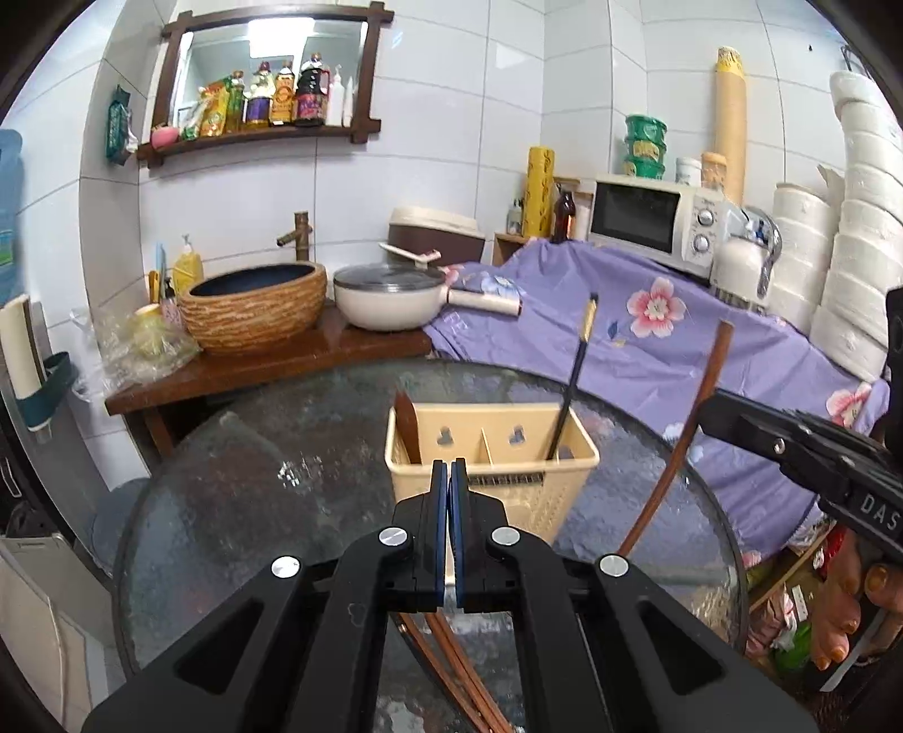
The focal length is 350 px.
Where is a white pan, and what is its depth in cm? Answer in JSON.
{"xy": [377, 296], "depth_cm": 72.9}
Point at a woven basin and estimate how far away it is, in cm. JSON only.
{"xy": [240, 311], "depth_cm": 59.4}
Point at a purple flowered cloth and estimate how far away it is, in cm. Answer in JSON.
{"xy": [656, 322], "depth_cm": 74.8}
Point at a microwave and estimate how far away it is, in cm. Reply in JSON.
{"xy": [675, 225], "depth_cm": 72.3}
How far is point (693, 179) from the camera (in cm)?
77.6
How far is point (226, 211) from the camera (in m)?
0.794
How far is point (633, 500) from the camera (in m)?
0.378
